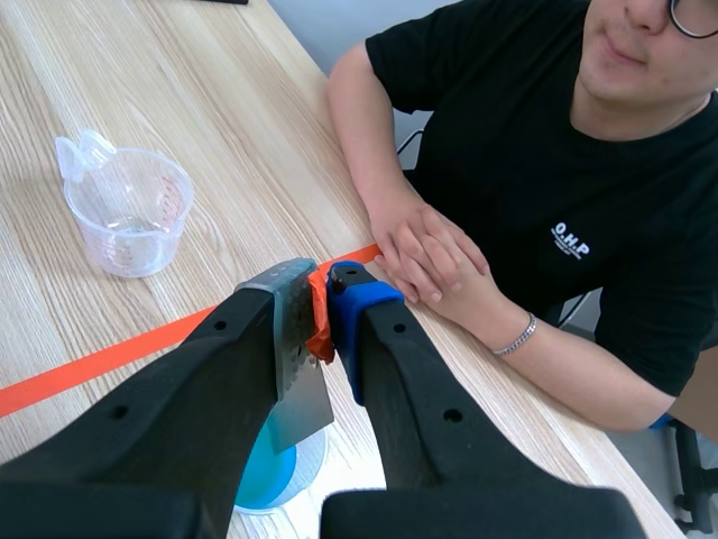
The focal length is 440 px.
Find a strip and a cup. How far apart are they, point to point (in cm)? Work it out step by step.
Strip: pixel (56, 381), depth ≈ 33.5 cm
Cup: pixel (128, 197), depth ≈ 40.8 cm
Gap in the image plane ≈ 15.5 cm
Depth gap = 40.8 − 33.5 = 7.3 cm
Distance = √(gap in the image plane² + depth gap²) = √(15.5² + 7.3²) = 17.1 cm
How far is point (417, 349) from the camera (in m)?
0.083
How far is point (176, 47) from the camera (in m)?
0.595
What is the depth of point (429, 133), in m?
0.654
